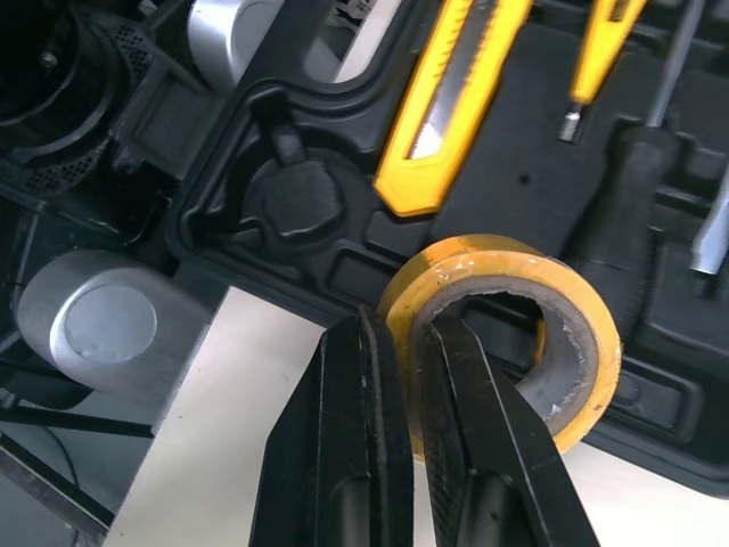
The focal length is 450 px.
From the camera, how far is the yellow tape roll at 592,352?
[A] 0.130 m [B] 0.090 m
[B]
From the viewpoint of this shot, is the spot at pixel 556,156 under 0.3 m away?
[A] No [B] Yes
[B]
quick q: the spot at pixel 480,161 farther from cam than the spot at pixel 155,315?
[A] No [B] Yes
[A]
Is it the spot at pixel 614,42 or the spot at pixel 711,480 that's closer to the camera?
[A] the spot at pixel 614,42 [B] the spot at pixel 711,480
[B]
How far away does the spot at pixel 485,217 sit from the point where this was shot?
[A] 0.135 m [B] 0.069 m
[A]
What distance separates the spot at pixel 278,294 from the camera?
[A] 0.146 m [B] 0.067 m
[A]
